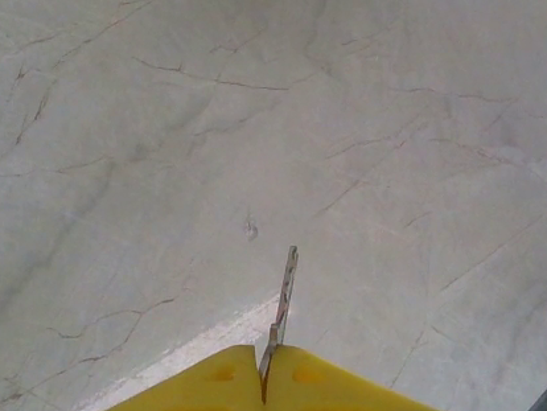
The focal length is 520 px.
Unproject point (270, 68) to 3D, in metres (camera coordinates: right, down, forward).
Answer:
(-0.001, -0.052, 0.192)

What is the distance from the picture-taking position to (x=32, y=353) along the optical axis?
0.475ft

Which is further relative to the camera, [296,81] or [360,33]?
[360,33]

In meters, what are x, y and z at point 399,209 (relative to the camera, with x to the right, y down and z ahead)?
(0.056, 0.002, 0.233)

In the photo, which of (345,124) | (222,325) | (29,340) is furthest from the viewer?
(345,124)

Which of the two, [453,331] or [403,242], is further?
[453,331]

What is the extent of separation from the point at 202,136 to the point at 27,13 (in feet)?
0.212

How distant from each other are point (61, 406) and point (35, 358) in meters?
0.016

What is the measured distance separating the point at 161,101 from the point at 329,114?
2.86 inches

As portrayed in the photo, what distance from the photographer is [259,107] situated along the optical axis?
190mm

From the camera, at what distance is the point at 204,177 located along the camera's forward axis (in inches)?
6.94

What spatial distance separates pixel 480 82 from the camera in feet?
0.885

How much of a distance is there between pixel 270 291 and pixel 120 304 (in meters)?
0.056

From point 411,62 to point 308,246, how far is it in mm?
103

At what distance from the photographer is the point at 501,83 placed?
280mm

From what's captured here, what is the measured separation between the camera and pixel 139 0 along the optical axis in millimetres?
163

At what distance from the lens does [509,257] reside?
11.13 inches

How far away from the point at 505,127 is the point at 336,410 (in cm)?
25.0

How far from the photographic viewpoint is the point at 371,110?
0.732 ft

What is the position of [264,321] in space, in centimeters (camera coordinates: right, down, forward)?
(-0.3, 4.2, 19.0)

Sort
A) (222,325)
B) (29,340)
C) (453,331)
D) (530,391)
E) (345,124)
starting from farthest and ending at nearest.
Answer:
(530,391)
(453,331)
(345,124)
(222,325)
(29,340)

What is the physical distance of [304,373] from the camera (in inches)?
3.24

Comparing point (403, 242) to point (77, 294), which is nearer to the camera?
point (77, 294)
